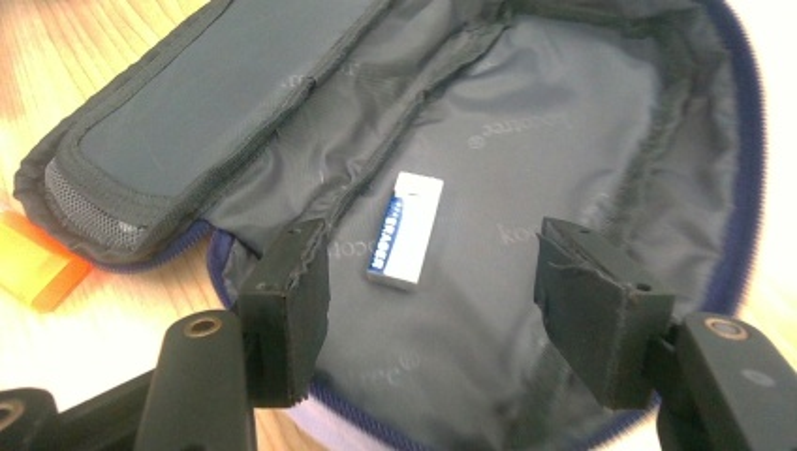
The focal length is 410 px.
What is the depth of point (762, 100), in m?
0.133
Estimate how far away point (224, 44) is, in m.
0.187
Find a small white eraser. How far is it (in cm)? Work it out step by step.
Pixel: (405, 228)
Endpoints: (384, 222), (429, 235)
Size in the image = √((429 - 384)² + (235 - 222)²) = 47 px
Actual size ≈ 1.7 cm
Distance = focal length · actual size / size in the image = 410 · 1.7 / 47 = 14.8 cm
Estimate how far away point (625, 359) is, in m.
0.071
